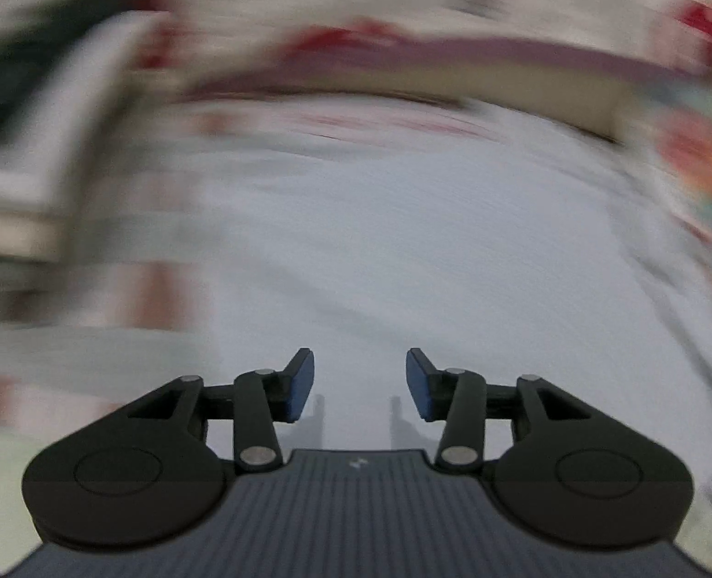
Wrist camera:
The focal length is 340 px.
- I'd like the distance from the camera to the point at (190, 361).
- Approx. 240 mm
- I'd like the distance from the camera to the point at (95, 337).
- Approx. 237 mm
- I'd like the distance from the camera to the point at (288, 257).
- Approx. 282 mm
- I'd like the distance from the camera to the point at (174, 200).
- Approx. 324 mm
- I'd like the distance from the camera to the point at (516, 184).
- Approx. 370 mm
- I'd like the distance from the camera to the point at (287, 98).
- Approx. 443 mm
